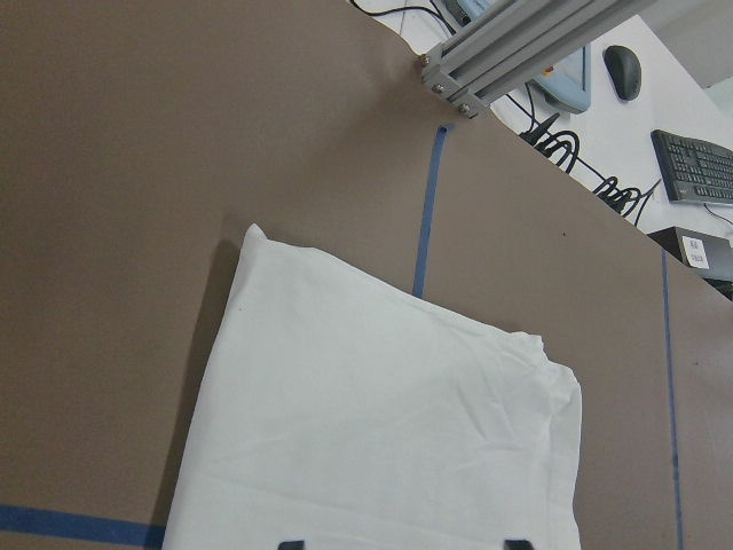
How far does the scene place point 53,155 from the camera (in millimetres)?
272

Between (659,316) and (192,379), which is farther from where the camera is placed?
(659,316)

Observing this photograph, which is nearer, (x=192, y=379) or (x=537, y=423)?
(x=192, y=379)

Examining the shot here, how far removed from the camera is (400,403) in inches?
14.55

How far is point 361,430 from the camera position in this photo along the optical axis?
0.345 meters

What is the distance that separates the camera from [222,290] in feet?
1.021

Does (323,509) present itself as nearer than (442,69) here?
Yes

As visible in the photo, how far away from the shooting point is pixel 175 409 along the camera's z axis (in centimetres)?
27.9

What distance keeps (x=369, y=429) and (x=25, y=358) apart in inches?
7.86

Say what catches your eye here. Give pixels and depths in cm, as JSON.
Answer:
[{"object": "shirt", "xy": [378, 435], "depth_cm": 35.2}]

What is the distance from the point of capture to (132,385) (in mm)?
269

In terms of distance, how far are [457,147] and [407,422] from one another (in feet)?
0.817

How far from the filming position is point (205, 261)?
1.013 ft

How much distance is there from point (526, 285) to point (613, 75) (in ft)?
2.227

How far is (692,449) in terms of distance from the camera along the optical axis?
61.8 centimetres

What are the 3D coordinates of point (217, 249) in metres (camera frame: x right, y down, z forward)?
(-0.089, -0.017, 0.315)

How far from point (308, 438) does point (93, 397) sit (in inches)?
4.81

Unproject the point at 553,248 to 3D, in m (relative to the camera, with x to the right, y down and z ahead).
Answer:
(0.188, -0.030, 0.537)
